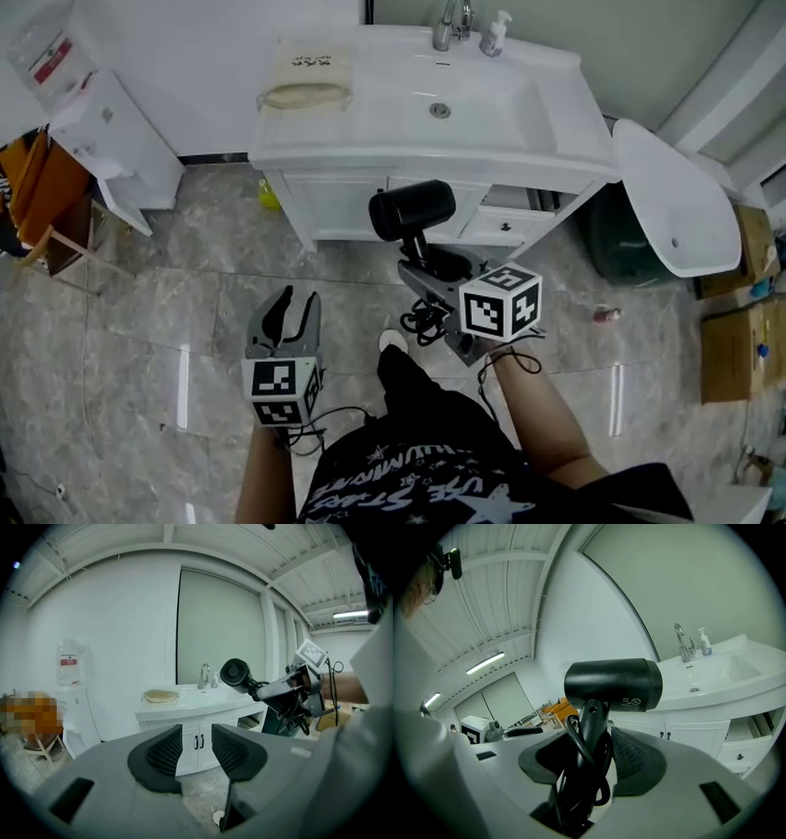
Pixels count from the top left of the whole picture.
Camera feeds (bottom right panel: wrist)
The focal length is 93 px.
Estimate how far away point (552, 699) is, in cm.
390.5
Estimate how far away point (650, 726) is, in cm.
40.5
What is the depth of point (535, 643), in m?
2.947
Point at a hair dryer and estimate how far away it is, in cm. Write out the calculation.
Pixel: (612, 684)
Edge pixels: (613, 659), (613, 711)
Size in the image = 711 - 659 = 52 px
Real size ≈ 6.5 cm
Depth = focal length * real size / size in the image = 93 * 6.5 / 52 = 11.6 cm
